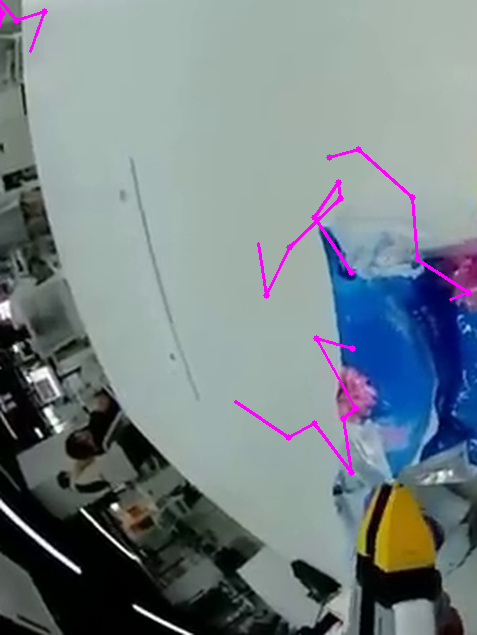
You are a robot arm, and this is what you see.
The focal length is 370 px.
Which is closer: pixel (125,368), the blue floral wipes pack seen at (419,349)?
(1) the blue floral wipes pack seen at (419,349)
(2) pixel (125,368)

(1)

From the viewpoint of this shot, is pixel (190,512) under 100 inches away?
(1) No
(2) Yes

(1)

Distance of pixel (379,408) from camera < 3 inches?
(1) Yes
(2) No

(2)

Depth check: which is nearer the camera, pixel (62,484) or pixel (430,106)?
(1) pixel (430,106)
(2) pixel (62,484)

(1)

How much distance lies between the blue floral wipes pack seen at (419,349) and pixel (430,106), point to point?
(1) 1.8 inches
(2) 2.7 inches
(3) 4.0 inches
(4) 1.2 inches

(3)

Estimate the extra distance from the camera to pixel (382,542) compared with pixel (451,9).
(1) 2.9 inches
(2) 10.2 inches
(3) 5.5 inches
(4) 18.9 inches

(1)

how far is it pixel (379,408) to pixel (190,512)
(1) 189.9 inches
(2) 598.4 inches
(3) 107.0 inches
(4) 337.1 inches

(1)

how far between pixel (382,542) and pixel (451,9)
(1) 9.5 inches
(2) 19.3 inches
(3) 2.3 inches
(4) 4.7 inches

(1)

